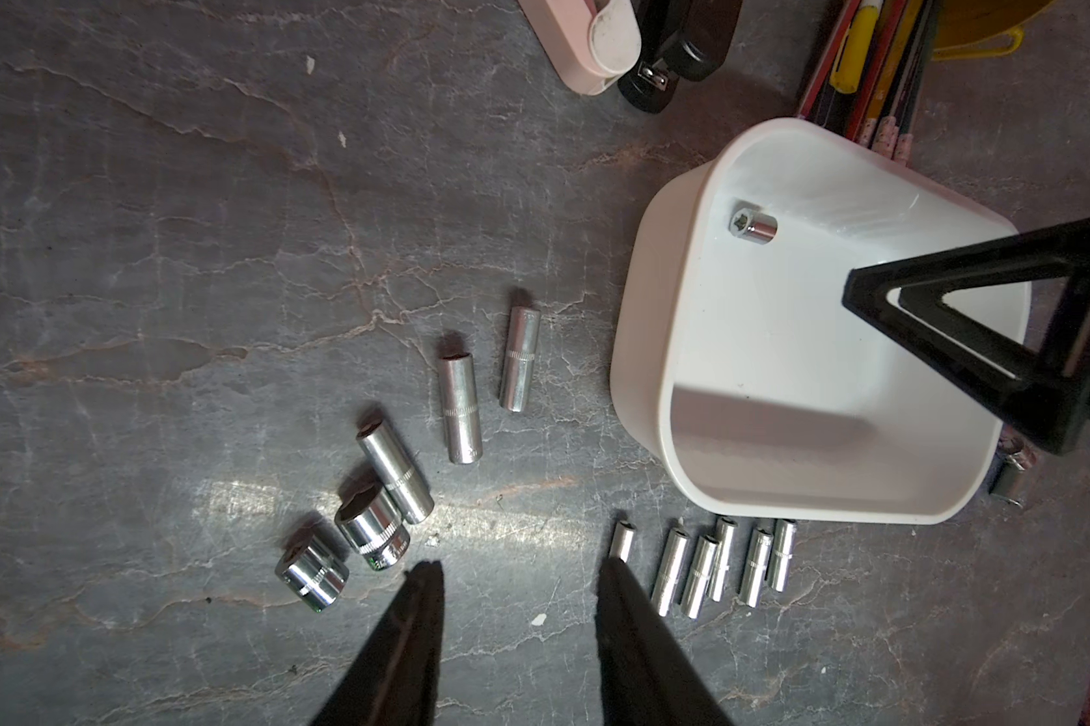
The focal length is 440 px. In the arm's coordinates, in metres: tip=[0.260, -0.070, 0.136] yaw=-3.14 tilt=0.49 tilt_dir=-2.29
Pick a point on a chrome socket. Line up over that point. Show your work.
Chrome socket: pixel (395, 467)
Where the gripper would land: (431, 414)
Offset right in the picture: about -0.018 m
Offset up in the picture: about -0.018 m
Picture right, in the arm's axes = (cos(yaw), sin(yaw)) = (cos(-3.14), sin(-3.14)) = (-1.000, -0.002)
Picture up, in the arm's axes = (-sin(yaw), cos(yaw)) = (0.002, -1.000)
Move = offset right * picture right + offset up * picture up = -0.018 * (-1.000, -0.002) + (-0.018) * (0.002, -1.000) = (0.018, 0.018) m
New position = tip + move = (0.260, -0.070) + (0.018, 0.018) = (0.278, -0.052) m
Length of the move = sqrt(0.018^2 + 0.018^2) = 0.025 m
Already lined up (within 0.02 m)? 0.025 >= 0.02, so no
